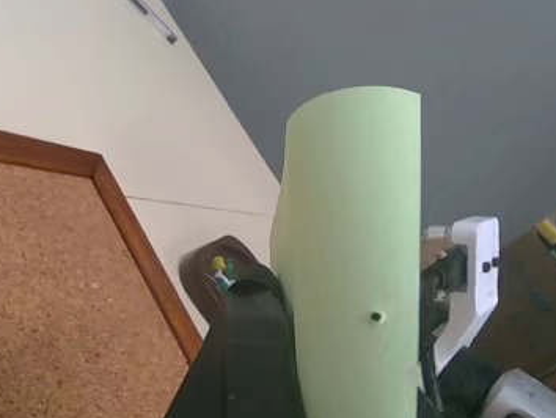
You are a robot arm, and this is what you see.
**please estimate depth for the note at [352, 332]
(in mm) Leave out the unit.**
66

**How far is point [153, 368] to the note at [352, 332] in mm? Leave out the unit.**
204

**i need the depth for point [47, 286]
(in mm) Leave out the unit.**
232

